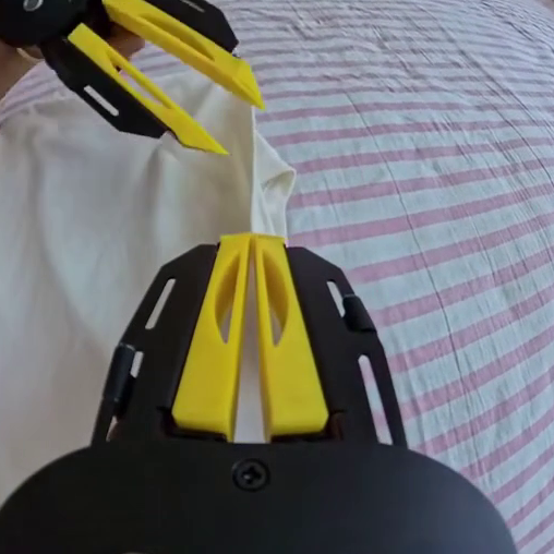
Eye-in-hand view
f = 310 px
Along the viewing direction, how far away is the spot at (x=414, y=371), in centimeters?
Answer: The spot at (x=414, y=371) sits about 24.6 cm away.
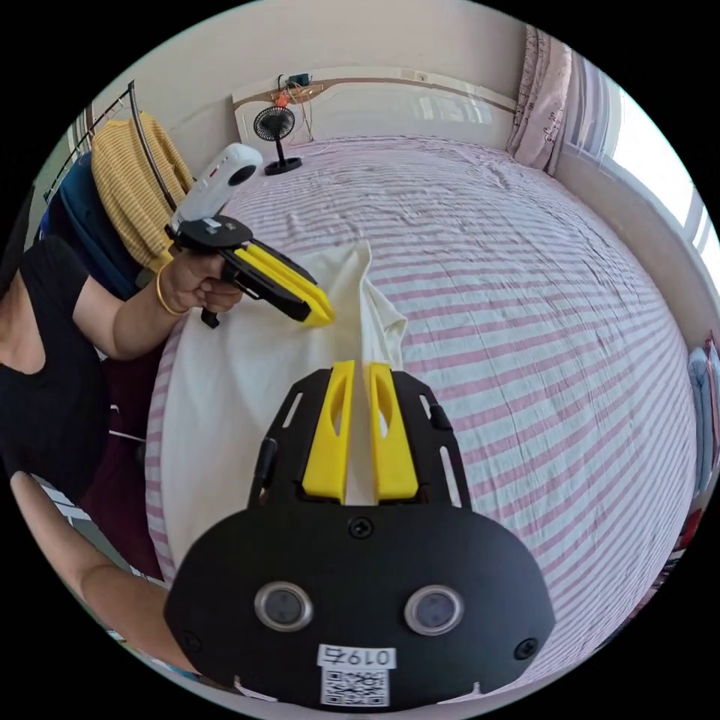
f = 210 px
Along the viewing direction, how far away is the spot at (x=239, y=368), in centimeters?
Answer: The spot at (x=239, y=368) sits about 26.4 cm away.
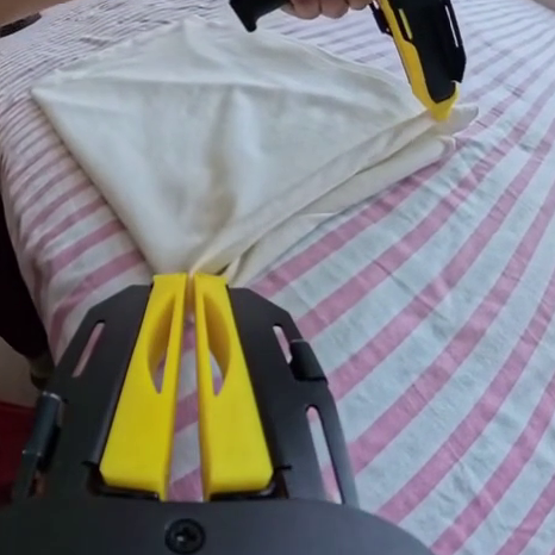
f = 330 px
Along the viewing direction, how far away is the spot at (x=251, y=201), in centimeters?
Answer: The spot at (x=251, y=201) sits about 27.6 cm away.
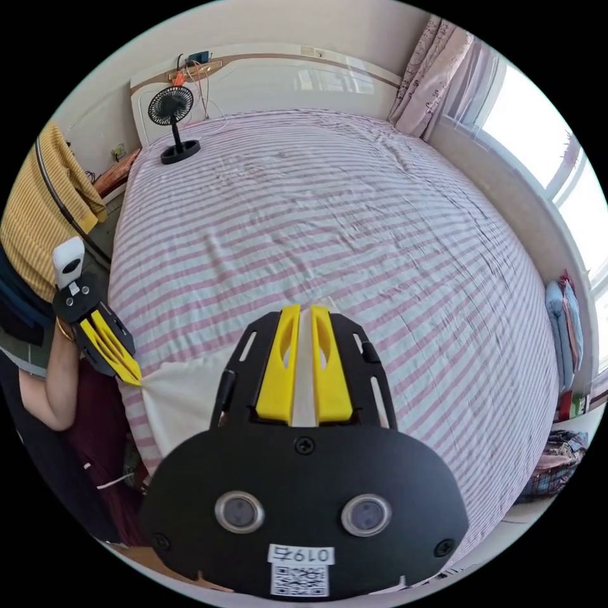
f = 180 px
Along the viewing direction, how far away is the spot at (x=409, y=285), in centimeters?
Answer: The spot at (x=409, y=285) sits about 36.2 cm away.
